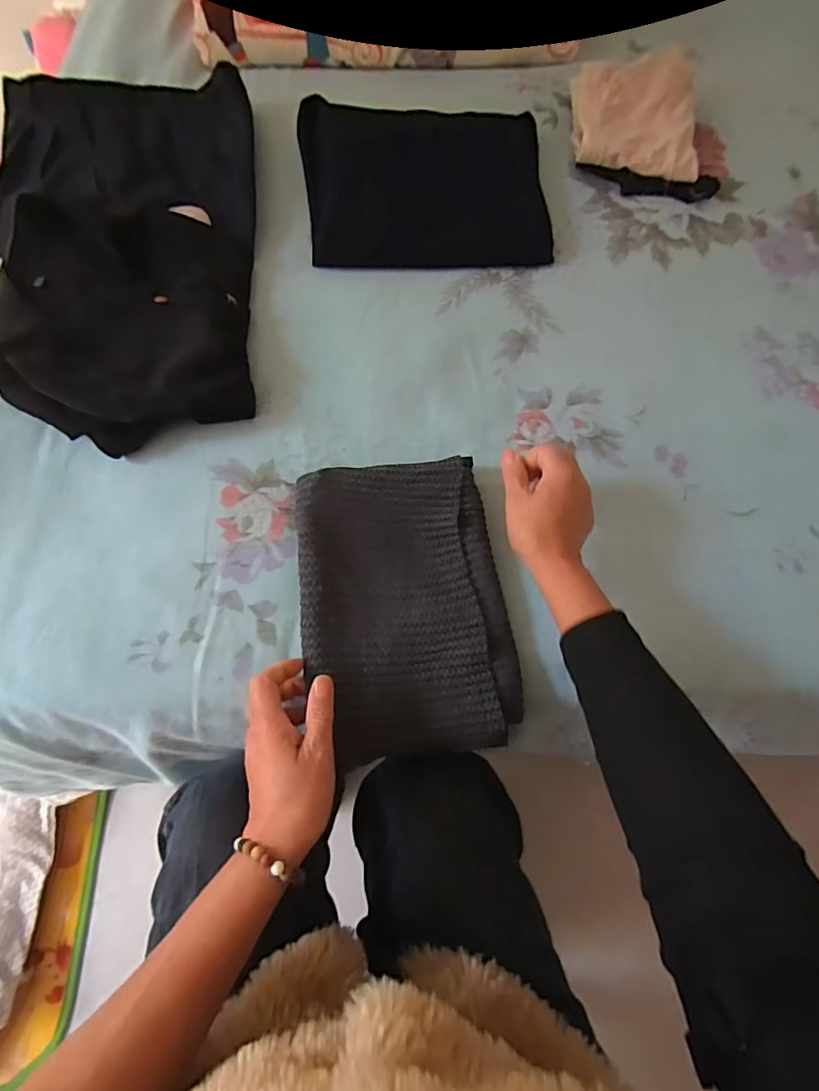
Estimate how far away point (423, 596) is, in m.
0.448
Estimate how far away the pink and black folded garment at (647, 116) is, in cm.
71.3
